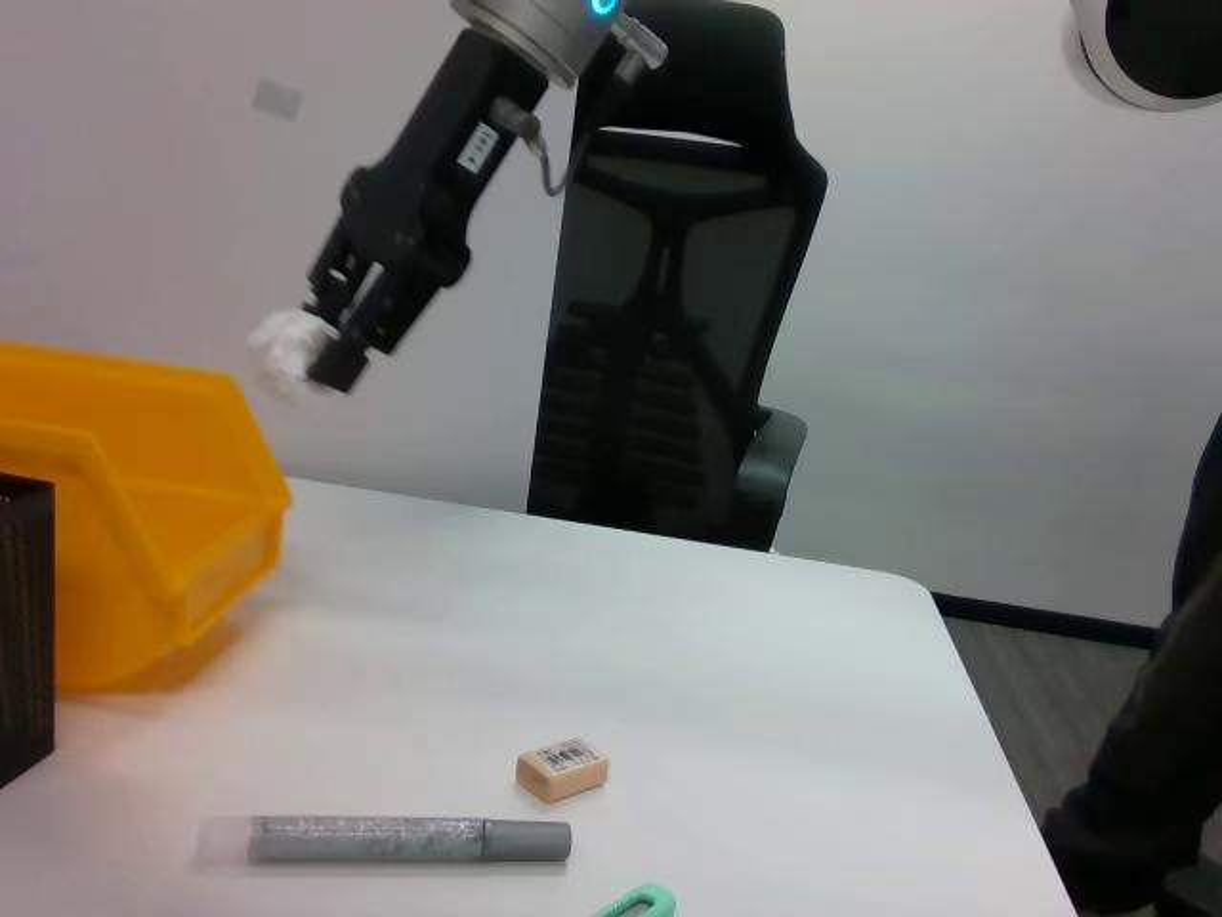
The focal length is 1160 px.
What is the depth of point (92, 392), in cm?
58.4
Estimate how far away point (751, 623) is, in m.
0.671
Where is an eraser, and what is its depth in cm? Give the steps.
Position in the image: (558, 772)
Edges: (520, 783), (608, 758)
Size in the image = √((608 - 520)² + (783 - 758)²) = 91 px
True size ≈ 3.7 cm
Distance from the camera = focal length × true size / size in the image = 1160 × 3.7 / 91 = 47.2 cm
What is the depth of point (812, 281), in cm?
263.0
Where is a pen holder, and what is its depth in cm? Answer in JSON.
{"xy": [27, 501], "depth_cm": 41.1}
